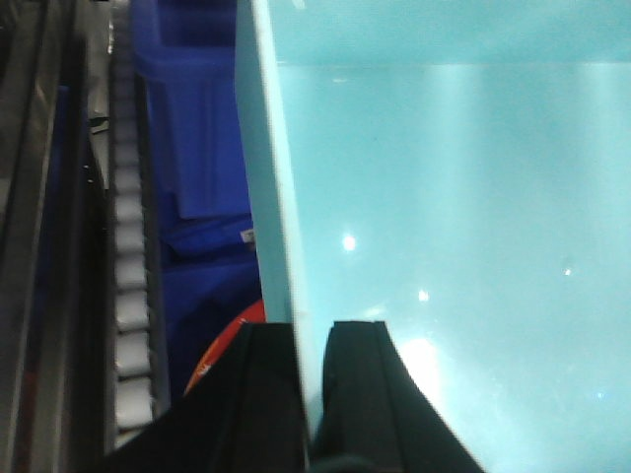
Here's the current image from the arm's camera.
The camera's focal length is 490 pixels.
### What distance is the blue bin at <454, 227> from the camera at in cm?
About 22.7 cm

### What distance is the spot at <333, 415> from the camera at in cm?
About 7.9 cm

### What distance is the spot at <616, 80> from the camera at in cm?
About 26.8 cm

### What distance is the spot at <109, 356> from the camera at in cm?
About 36.5 cm

